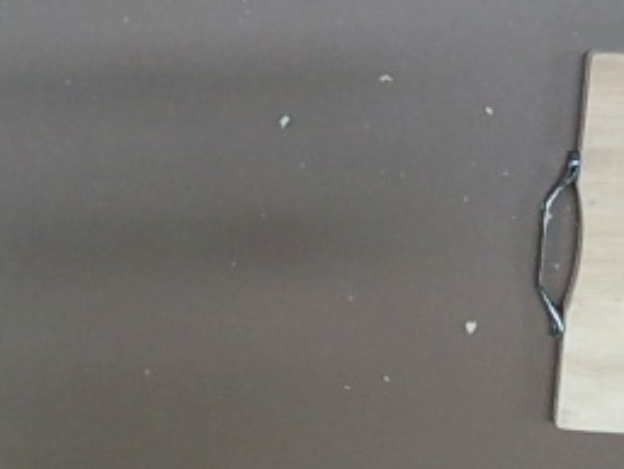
Prompt: Estimate the distance between the camera and the point at (210, 215).
Response: Around 23.0 inches.

Prompt: What depth would a depth sensor at the camera report for the point at (132, 10)?
Response: About 21.8 inches from the camera.

Prompt: Checking: how far is the point at (304, 273) from my camera right now?
Response: Its depth is about 23.2 inches.

